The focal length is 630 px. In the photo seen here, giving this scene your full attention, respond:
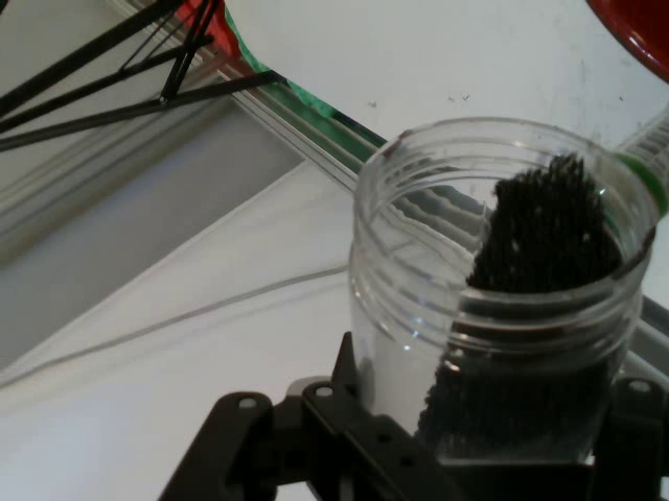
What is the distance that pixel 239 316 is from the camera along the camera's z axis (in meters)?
0.79

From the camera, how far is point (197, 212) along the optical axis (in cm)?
94.7

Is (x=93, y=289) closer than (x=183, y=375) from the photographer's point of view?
No

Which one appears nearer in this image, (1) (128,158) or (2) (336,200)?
(2) (336,200)

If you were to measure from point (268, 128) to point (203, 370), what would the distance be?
430mm

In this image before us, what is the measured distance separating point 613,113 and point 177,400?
0.57m

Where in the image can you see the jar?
[419,304]

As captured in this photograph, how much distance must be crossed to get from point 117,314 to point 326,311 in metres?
0.30

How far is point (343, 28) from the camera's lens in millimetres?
537

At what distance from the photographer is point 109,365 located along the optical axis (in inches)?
31.45

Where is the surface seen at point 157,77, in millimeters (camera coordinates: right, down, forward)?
(-327, -319, 1173)

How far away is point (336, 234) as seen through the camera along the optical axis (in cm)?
82.8

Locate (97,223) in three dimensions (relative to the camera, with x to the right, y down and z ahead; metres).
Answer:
(-0.373, -0.042, 1.003)

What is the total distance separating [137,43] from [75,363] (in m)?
0.79

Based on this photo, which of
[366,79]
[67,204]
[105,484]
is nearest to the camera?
[366,79]

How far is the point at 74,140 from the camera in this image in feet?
3.53

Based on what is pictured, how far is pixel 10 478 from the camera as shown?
2.407 feet

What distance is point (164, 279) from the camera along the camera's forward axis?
87.1 cm
